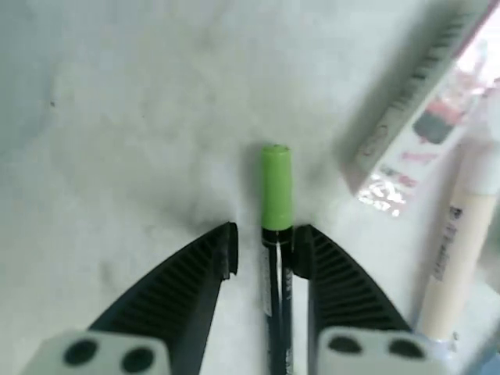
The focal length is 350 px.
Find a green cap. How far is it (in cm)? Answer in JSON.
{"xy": [275, 187], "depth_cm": 12.2}
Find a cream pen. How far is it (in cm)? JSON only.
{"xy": [453, 251], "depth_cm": 12.8}
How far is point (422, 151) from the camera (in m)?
0.112
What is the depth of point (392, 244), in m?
0.136
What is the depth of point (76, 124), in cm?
11.7
